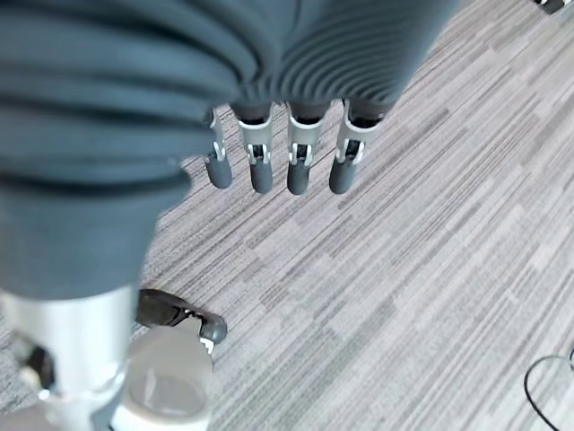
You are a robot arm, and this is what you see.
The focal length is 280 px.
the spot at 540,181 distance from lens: 28.0 inches
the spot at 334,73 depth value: 2.9 inches
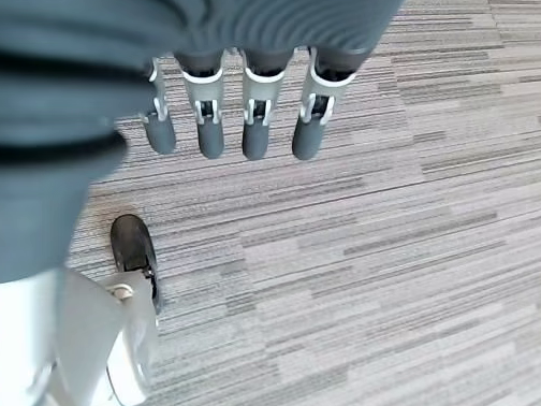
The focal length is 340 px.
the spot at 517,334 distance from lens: 32.6 inches
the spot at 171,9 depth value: 2.4 inches
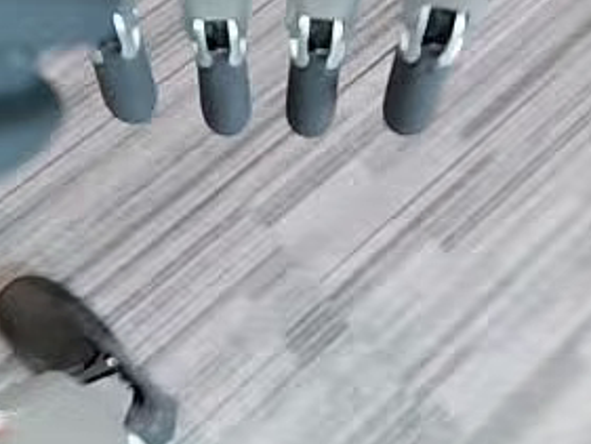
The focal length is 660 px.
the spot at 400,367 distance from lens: 23.7 inches
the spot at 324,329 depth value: 23.4 inches
